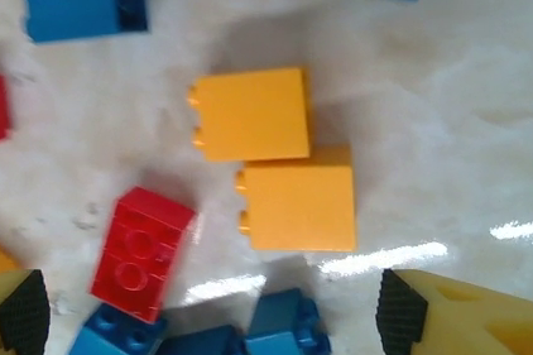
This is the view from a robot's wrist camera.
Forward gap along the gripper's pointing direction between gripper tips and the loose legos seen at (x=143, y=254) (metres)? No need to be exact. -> Around 0.09 metres
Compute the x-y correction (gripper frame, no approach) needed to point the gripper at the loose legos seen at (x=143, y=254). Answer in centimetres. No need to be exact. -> 3 centimetres left, then 7 centimetres down
